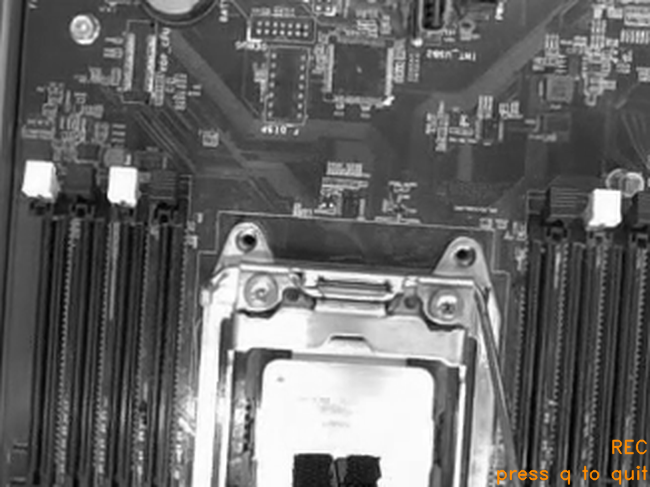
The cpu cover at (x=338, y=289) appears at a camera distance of 19.9 cm.
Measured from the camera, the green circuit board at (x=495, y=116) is 20.3 cm away.
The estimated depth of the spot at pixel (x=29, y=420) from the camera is 20.5 cm.
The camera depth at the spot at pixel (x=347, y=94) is 20.2 cm.
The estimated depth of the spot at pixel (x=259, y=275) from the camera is 19.9 cm.
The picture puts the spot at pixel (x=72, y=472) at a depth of 20.5 cm.
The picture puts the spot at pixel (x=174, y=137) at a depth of 20.3 cm.
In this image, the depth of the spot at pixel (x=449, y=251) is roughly 20.4 cm.
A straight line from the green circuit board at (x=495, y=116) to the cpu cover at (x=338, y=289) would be 6.0 cm long.
